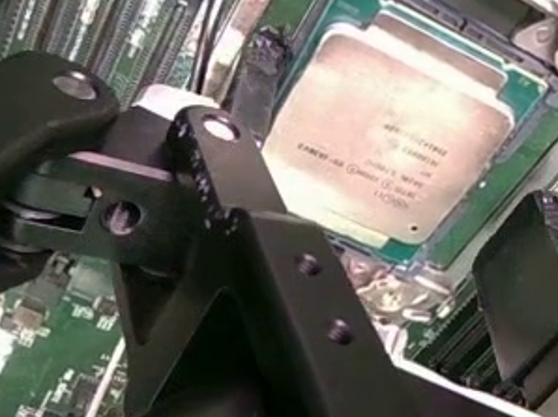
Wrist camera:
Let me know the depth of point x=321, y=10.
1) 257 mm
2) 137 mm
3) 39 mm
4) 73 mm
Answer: 2
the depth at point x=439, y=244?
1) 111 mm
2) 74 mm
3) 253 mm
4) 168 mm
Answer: 4
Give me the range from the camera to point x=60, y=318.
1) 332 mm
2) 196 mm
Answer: 2
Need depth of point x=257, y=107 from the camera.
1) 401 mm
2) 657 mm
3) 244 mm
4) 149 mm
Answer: 4
